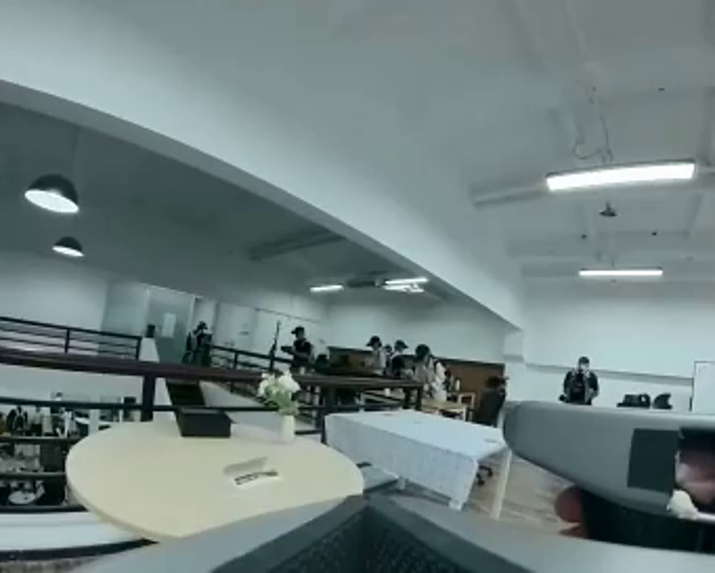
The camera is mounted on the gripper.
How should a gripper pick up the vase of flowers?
Grip the vase gently around its body, below the flowers, and keep it upright as you lift.
i need the depth for the table seen at column 164, row 485
2.1 feet
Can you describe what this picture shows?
A large white room with a railing, a round table, a table with a white cloth, ceiling lights and several people standing in the background.
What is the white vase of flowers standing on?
The round table
How far away from the viewer does pixel column 118, row 221 sit?
16.5 feet
between pixel column 273, row 129 and pixel column 477, row 143 which is further from camera
pixel column 477, row 143
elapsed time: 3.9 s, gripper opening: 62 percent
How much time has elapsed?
The elapsed time is 3.9 s.
Find the depth of pixel column 112, row 93.
4.1 feet
